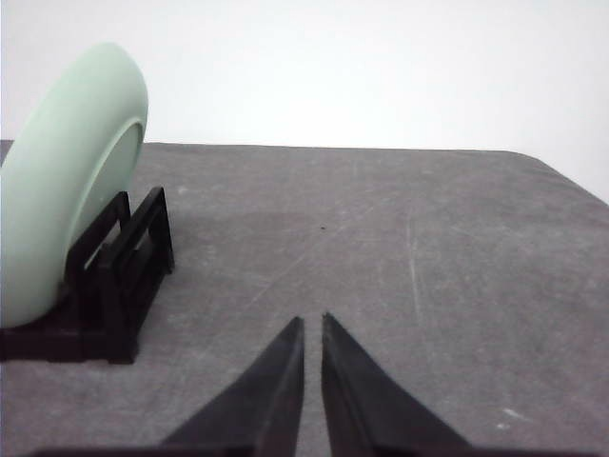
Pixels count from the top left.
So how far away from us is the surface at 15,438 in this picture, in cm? 23.4 centimeters
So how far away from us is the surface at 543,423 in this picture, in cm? 26.0 centimeters
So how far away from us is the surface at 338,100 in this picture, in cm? 69.1 centimeters
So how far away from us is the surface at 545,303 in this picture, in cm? 36.7 centimeters
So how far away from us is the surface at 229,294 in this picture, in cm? 35.7 centimeters
